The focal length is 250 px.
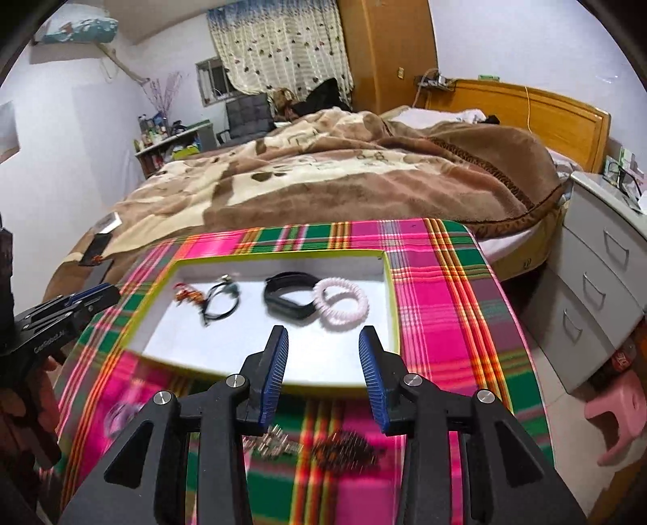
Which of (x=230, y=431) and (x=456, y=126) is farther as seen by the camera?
(x=456, y=126)

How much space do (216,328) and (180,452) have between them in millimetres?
208

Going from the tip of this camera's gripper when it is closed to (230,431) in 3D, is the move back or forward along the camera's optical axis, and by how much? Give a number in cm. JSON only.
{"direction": "back", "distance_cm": 7.5}

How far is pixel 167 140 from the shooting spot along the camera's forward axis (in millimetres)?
1791

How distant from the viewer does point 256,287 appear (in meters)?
0.288

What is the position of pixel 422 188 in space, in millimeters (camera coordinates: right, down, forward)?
(252, -206, 565)

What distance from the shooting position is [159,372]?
208mm

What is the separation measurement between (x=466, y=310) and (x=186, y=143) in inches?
101.62

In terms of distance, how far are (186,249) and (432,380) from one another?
41.5cm

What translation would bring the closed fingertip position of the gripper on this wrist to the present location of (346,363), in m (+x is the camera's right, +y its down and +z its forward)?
(0.020, 0.043, 0.073)

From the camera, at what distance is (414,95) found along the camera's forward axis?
146.8 centimetres

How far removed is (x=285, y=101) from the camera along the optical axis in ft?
6.380

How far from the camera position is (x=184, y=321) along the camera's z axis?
26.2cm

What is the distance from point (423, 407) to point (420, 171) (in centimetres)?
75.3

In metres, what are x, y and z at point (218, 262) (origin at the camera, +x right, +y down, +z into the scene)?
(-0.133, -0.011, 0.301)

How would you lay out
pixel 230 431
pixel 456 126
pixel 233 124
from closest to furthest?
pixel 230 431 < pixel 456 126 < pixel 233 124

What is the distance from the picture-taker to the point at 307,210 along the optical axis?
1.842 feet

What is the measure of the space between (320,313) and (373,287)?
0.065m

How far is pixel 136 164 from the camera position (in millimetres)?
1756

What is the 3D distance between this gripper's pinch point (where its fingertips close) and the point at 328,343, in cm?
9.6

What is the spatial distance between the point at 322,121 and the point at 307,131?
12.2 centimetres

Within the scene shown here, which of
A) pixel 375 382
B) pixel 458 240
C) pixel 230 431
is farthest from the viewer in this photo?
pixel 458 240

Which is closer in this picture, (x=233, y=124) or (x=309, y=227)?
(x=309, y=227)

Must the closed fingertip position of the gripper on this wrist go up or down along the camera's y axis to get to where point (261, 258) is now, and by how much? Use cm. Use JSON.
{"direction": "up", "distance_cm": 5.1}

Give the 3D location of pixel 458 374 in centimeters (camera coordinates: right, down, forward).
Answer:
(11.6, 8.8, 17.5)

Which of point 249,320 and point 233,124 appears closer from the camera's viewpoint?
point 249,320

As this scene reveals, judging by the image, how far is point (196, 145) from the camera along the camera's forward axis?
1.917 metres
